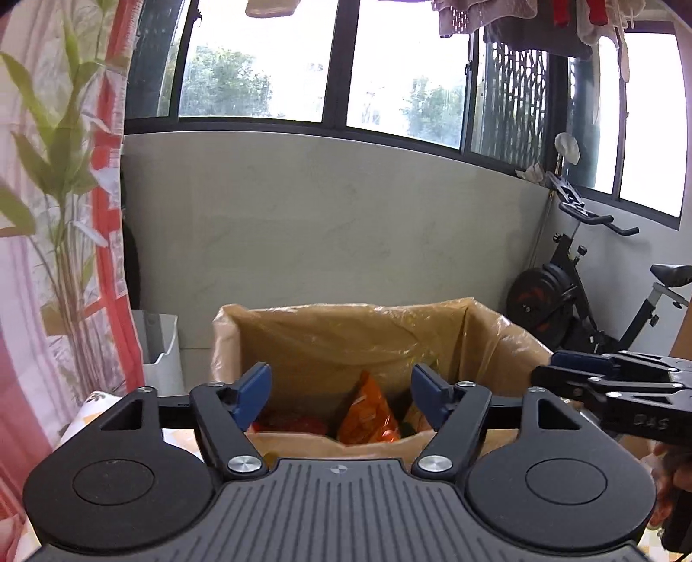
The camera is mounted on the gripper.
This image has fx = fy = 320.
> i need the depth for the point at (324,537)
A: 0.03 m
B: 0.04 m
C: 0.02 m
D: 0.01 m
B
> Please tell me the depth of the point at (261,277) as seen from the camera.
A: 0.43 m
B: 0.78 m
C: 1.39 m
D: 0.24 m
C
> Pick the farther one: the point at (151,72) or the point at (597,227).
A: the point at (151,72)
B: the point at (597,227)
B
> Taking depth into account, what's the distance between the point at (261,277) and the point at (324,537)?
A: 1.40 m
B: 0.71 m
A
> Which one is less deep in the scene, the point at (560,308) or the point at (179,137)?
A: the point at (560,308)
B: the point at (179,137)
B
